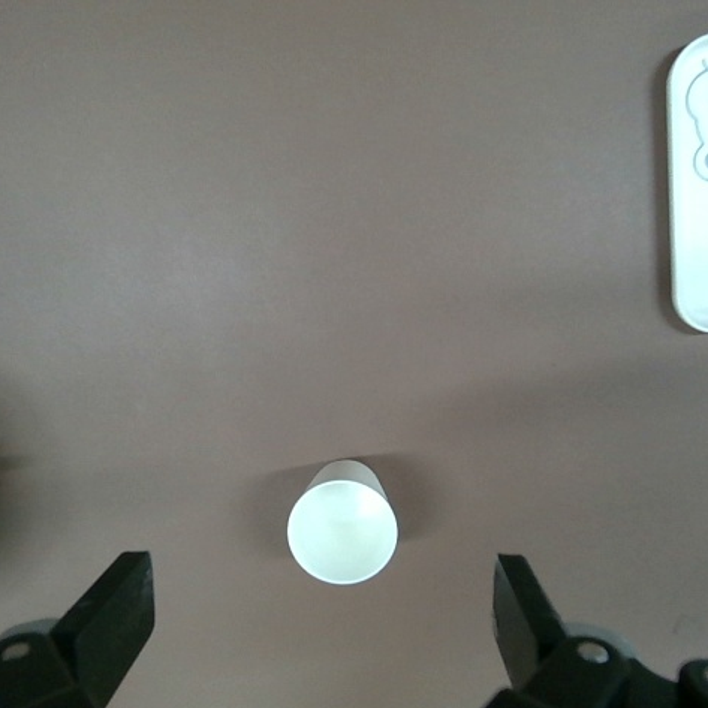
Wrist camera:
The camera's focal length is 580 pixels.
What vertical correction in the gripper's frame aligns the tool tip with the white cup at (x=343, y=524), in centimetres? 6.8 centimetres down.
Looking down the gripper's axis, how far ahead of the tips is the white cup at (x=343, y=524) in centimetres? About 23.2 centimetres.
